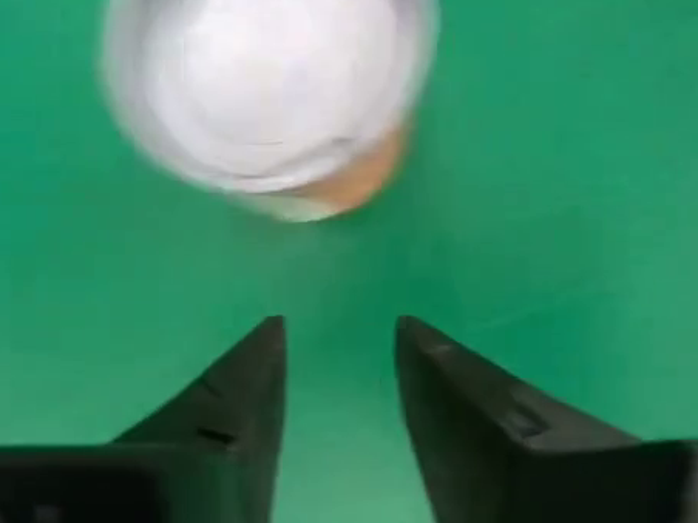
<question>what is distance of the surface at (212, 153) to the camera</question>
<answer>I'd say 10.4 cm.</answer>
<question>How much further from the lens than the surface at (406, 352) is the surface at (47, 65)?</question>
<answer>That's about 9.3 cm.</answer>
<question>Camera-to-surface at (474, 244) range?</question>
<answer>About 16.8 cm.</answer>
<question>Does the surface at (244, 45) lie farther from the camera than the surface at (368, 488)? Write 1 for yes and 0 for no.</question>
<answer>0</answer>
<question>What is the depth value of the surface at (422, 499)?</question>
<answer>I'd say 16.5 cm.</answer>
